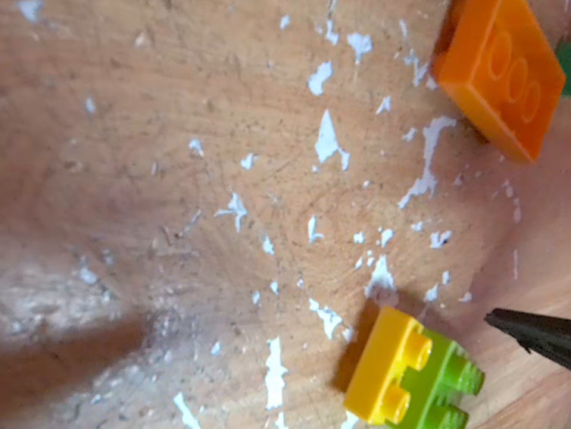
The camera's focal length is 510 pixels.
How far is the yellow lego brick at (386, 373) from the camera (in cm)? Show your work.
Real size ~ 3.2 cm
Edge pixels: (366, 421), (411, 318)
Size in pixels = sqrt((411 - 366)**2 + (421 - 318)**2) = 112 px
Depth = focal length * real size / size in pixels = 510 * 3.2 / 112 = 14.6 cm
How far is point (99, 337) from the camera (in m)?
0.10
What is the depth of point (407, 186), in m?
0.16
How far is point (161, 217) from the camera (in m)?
0.10
